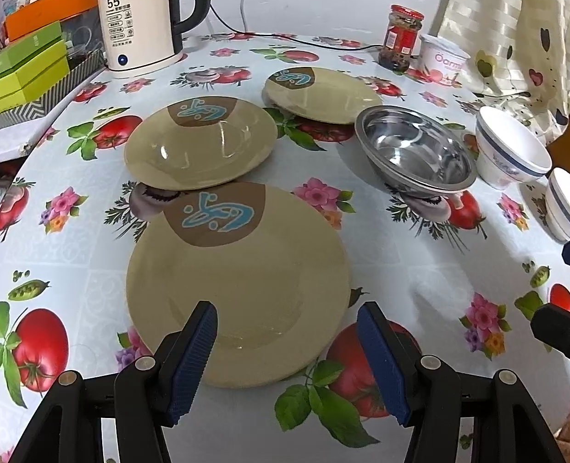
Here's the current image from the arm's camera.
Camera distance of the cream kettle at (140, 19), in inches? ~11.9 in.
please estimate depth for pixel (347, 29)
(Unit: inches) ~23.6 in.
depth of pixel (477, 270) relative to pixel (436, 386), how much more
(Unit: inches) ~5.6 in.
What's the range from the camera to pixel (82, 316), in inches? ~6.2 in.
